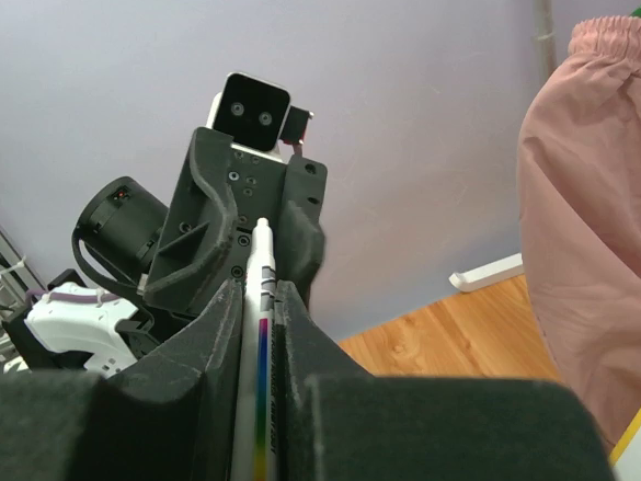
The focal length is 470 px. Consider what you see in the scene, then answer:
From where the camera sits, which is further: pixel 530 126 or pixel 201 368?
pixel 530 126

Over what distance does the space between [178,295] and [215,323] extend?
102mm

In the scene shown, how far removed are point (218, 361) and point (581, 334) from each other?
414 mm

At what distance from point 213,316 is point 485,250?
2.590 feet

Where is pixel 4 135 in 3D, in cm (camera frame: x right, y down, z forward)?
(-41.7, -13.9, 58.2)

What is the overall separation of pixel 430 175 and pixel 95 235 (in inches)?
22.00

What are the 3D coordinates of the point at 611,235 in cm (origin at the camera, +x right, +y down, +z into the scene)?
(25.0, -0.5, 42.6)

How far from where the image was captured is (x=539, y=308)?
0.43 meters

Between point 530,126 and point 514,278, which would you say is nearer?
point 530,126

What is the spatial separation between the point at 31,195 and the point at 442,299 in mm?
654

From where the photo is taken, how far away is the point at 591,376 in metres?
0.44

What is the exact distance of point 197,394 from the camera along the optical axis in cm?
6.4

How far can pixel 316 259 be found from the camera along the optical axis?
18.2 cm

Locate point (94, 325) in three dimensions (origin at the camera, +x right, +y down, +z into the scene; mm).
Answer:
(-203, 77, 407)

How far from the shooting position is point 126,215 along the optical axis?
11.81 inches

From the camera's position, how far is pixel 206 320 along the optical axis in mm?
105

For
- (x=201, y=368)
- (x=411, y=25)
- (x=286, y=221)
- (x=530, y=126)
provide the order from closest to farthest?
(x=201, y=368)
(x=286, y=221)
(x=530, y=126)
(x=411, y=25)

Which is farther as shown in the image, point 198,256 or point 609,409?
point 609,409

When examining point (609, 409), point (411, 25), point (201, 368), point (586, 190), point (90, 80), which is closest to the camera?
point (201, 368)

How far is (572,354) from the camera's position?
0.43m

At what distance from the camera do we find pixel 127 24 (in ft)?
1.83

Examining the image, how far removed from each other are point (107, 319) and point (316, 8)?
1.505 feet

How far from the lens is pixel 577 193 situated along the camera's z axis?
1.297 feet
